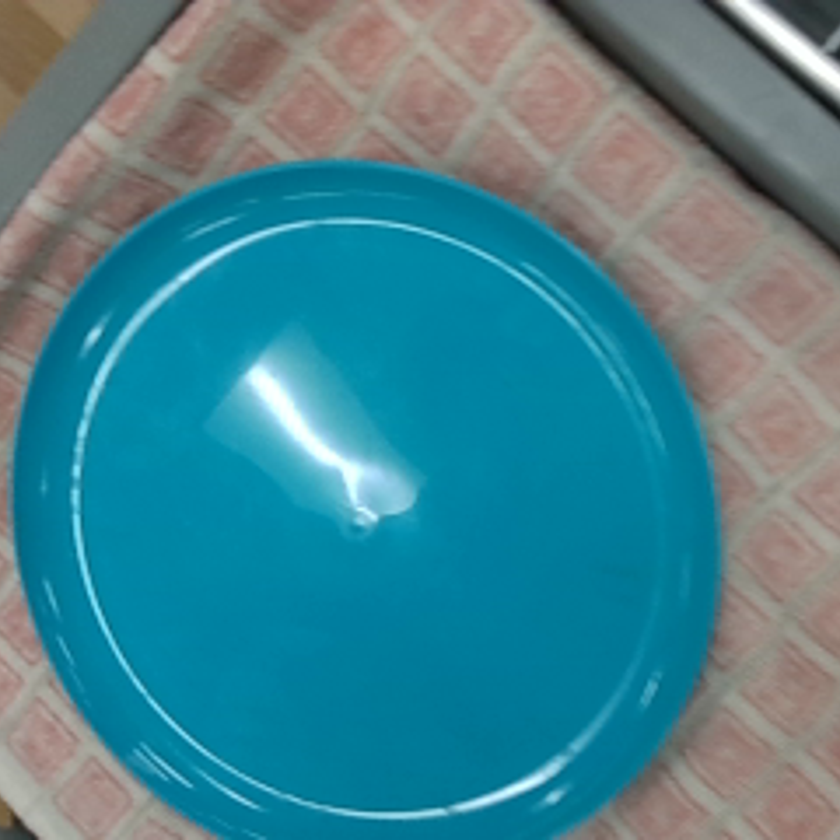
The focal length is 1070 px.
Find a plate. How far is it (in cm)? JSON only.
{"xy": [365, 512], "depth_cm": 26.6}
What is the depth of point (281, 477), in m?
0.27
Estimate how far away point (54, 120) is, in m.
0.25
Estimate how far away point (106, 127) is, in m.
0.25
